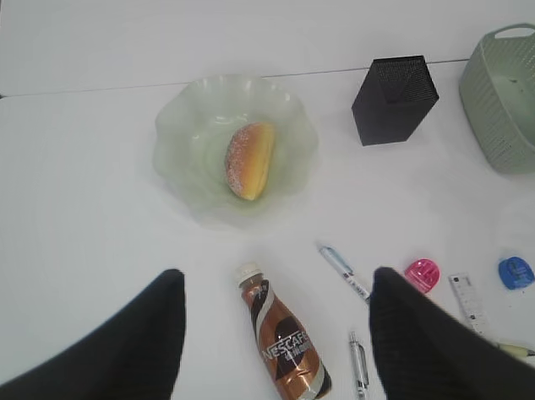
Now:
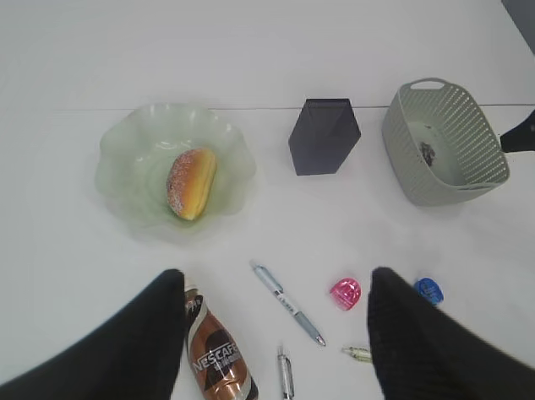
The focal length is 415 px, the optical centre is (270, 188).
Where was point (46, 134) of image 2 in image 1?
[102, 115]
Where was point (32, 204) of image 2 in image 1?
[94, 189]
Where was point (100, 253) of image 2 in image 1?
[163, 237]
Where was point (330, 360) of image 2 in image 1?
hidden
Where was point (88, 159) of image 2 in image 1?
[145, 139]
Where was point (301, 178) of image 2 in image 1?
[367, 148]
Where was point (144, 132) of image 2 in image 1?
[199, 108]
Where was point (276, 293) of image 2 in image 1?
[345, 275]
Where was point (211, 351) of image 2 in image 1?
[281, 340]
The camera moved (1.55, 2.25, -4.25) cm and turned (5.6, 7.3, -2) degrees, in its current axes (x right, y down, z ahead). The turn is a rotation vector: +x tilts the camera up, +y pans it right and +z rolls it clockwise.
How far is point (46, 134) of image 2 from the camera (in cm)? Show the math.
In image 1: (102, 115)
Lens distortion: small
Corrected for the turn = (102, 115) rotated by (-5.6, -7.3, 2) degrees = (42, 146)
Disparity in y = 146 - 134 = 12 px
Pixels from centre = 146 - 188 = -42 px
Depth = (focal length · move down - pixels from centre · move ahead) / disparity = (415 · 2.25 - (-42) · (-4.25)) / 12 = (933.75 - 178.5) / 12 = 755.25 / 12 = 62.9 cm
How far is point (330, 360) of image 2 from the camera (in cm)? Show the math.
In image 1: hidden, so can't triangulate
Depth by eye ≈ 55.3 cm
